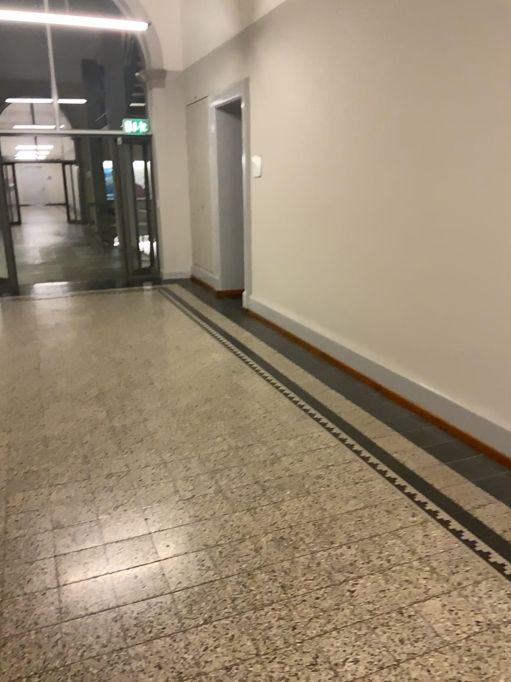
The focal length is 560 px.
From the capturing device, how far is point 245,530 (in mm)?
2488

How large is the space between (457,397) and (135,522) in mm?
2041

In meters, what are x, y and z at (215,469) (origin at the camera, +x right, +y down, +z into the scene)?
(-0.21, 0.72, 3.02)

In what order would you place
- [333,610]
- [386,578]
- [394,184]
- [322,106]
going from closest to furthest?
[333,610] → [386,578] → [394,184] → [322,106]

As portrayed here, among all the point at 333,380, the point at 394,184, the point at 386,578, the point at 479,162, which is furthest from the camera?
the point at 333,380

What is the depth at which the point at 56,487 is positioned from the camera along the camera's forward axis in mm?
2840

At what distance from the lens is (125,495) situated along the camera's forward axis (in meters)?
2.76

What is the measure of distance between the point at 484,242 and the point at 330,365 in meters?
1.84

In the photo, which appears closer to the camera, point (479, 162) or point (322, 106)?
point (479, 162)

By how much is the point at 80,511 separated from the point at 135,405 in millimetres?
1275

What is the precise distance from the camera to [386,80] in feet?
12.5

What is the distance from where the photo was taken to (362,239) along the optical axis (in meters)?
4.28

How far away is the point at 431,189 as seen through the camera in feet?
11.4

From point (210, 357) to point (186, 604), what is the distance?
9.50 feet

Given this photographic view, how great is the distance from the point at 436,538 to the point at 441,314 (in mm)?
1520

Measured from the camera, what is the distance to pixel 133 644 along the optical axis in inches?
74.3

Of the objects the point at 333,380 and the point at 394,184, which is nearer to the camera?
the point at 394,184

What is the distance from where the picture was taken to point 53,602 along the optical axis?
6.82 feet

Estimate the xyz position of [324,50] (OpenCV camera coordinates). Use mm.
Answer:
(565, -2272, 4539)

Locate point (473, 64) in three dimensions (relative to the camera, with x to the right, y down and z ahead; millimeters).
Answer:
(1177, -1445, 3029)

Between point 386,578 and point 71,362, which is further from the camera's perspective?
point 71,362

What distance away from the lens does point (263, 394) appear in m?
4.02

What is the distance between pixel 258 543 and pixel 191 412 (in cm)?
145
